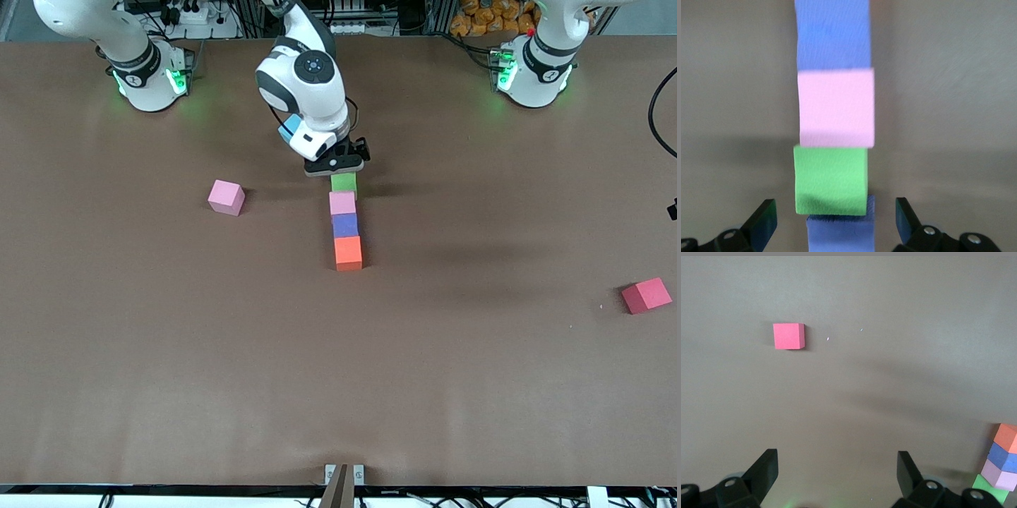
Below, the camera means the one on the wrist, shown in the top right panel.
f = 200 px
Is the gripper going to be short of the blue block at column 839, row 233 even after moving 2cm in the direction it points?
No.

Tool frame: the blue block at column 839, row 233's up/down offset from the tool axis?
3.4cm down.

